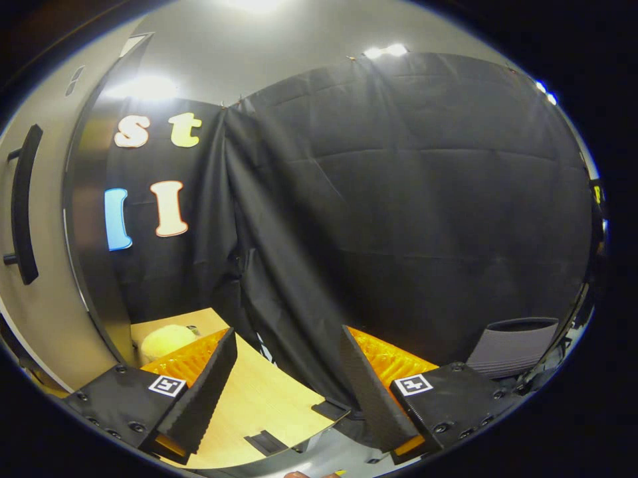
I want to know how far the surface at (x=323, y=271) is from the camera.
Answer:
777 mm
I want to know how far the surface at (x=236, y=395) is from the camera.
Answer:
351 mm
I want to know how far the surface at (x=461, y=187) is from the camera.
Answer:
473 mm
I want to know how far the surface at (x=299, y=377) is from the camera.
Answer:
810 mm
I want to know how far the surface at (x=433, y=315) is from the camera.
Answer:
541 mm
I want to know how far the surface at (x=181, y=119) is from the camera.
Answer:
816 mm
